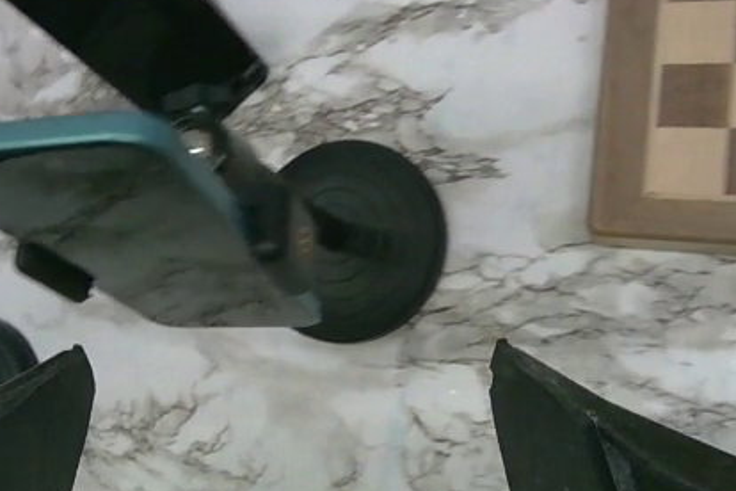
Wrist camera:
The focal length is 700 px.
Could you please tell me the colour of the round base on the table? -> Black
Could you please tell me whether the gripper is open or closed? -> The gripper is open.
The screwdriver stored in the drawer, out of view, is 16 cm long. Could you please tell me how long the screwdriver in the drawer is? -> 16 cm
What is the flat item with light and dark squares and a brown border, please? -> A chessboard
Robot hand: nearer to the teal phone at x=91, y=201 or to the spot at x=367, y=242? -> the teal phone
